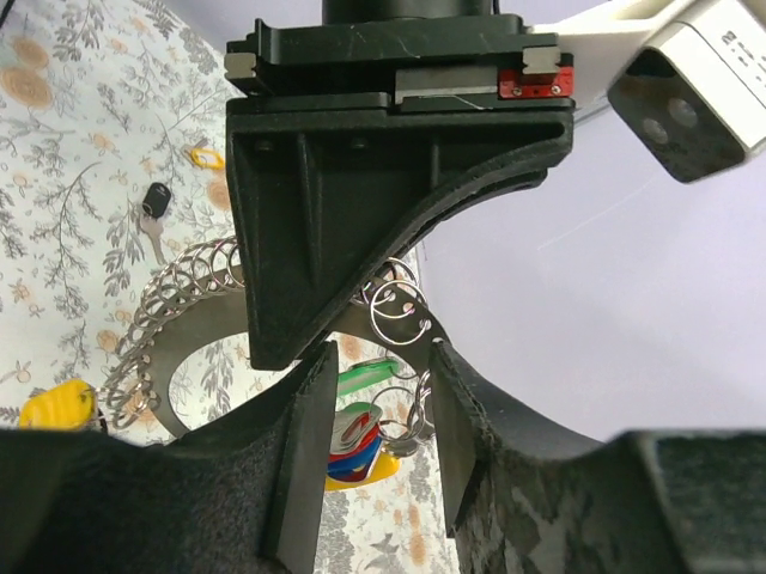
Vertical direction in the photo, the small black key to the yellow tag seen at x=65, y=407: down.
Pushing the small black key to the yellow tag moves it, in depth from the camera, closer
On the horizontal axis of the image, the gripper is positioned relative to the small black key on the right.
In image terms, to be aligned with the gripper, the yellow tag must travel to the right.
